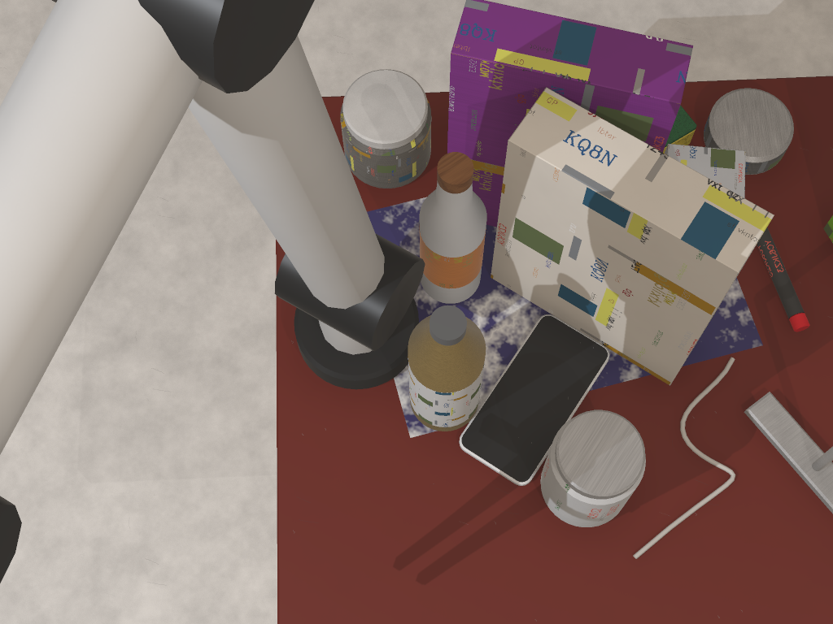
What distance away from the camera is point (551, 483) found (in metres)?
1.102

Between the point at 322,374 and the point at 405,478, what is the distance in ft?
0.411

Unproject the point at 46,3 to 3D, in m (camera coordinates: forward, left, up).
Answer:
(2.253, 0.659, 0.550)

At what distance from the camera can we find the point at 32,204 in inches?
20.60

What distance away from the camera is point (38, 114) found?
0.524 meters

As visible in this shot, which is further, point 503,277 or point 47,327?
point 503,277

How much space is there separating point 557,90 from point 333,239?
0.244 m

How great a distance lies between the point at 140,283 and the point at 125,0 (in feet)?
5.173

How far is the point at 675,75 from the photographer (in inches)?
38.76

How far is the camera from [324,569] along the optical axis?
3.773 ft

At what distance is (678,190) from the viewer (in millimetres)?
968

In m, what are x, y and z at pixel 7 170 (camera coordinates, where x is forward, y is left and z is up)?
(0.524, 0.169, 0.059)

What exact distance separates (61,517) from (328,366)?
91.2 centimetres

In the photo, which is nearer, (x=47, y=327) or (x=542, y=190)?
(x=47, y=327)

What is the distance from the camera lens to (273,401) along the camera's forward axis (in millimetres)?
1989

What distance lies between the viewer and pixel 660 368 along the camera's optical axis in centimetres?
118.8

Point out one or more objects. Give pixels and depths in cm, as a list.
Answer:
- bottle (452, 232): 109.8 cm
- marker (782, 282): 123.0 cm

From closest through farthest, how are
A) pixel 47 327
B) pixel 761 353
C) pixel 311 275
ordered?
pixel 47 327
pixel 311 275
pixel 761 353
